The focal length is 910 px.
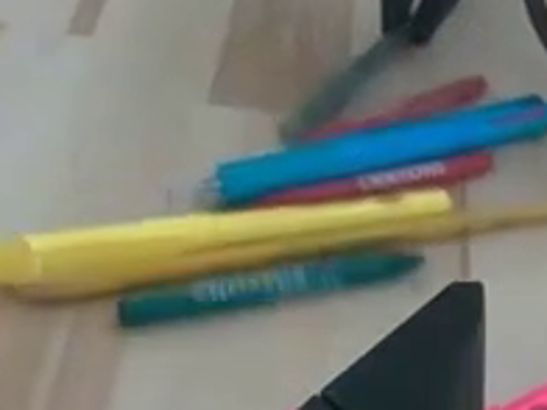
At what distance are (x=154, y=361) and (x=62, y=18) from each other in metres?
0.149

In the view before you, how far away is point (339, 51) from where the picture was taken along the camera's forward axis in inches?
13.77

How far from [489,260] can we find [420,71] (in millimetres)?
94

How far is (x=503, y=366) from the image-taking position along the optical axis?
10.16 inches

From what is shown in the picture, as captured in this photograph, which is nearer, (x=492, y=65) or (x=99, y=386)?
(x=99, y=386)

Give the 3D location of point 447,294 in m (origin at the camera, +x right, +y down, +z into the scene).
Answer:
(0.020, 0.010, 0.101)

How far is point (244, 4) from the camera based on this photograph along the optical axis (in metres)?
0.364

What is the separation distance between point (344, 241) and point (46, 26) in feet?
0.455

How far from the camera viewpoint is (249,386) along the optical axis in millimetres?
250

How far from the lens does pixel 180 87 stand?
328 millimetres

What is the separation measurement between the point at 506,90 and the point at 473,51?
25 mm

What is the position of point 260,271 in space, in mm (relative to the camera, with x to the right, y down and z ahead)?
(-2, 19, 273)

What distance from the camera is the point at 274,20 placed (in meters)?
0.359

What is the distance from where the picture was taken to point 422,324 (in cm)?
9.2

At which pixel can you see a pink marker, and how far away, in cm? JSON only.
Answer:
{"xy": [534, 408], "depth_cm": 24.0}

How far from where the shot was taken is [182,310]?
263 millimetres

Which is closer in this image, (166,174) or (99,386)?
(99,386)
